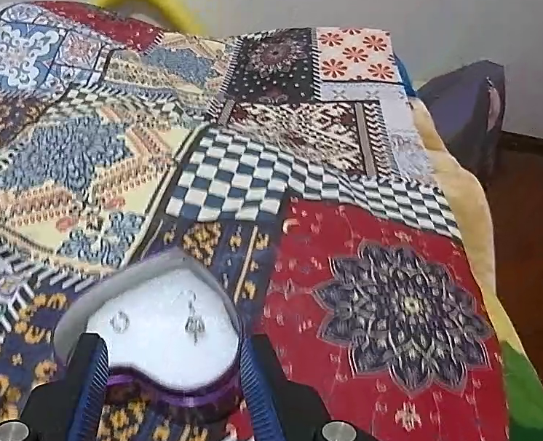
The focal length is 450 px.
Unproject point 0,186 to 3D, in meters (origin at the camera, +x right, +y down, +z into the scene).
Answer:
(-0.234, -0.032, 0.341)

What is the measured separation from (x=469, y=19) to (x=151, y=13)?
105.3 centimetres

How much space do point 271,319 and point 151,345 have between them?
0.073m

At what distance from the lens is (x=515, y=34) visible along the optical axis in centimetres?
132.6

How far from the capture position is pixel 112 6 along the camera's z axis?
4.138ft

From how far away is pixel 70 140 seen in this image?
0.379 meters

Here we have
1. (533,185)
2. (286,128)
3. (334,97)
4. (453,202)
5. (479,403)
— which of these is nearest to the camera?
(479,403)

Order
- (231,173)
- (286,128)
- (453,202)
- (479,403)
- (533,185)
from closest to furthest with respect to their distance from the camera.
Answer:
(479,403) → (231,173) → (453,202) → (286,128) → (533,185)

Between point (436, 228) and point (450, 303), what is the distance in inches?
4.13

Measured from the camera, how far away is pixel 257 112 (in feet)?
2.021

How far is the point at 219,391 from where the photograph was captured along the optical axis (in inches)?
7.55

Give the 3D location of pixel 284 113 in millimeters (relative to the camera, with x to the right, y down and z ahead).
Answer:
(22, -148, 614)

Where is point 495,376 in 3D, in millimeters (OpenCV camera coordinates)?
(137, 87, 231)

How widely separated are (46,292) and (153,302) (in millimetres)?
86

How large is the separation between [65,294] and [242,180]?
0.545ft

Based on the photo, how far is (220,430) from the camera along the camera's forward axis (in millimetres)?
200

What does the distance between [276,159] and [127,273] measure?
18.8 centimetres

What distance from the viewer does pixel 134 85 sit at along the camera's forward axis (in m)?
0.573

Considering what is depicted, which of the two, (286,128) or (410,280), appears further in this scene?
(286,128)

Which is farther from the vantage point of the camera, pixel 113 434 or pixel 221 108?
pixel 221 108

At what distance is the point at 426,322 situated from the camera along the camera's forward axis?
0.833ft

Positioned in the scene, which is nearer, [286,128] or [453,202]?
[453,202]

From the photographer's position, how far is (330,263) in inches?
11.42
